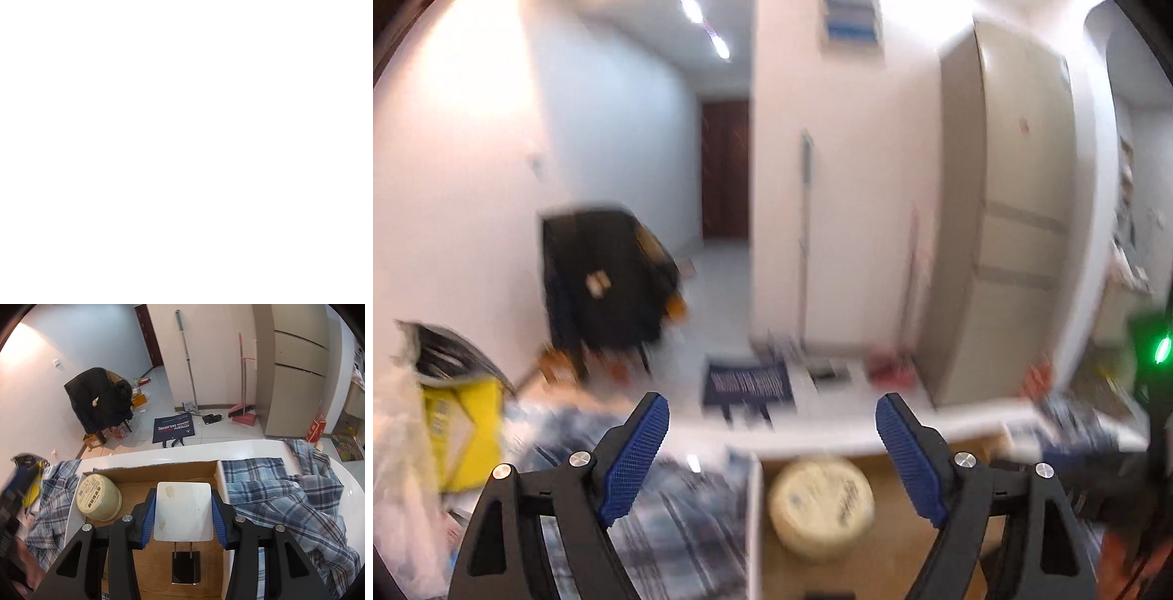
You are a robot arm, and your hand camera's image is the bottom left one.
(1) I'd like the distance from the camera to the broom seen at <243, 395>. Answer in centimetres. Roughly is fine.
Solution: 111 centimetres
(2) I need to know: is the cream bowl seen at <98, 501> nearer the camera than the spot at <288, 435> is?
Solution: yes
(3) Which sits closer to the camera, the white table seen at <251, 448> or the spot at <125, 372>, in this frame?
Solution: the white table seen at <251, 448>
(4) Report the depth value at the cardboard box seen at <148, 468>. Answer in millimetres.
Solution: 191 millimetres
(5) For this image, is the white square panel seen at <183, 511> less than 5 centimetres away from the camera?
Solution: no
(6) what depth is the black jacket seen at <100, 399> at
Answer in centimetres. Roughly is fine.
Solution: 104 centimetres
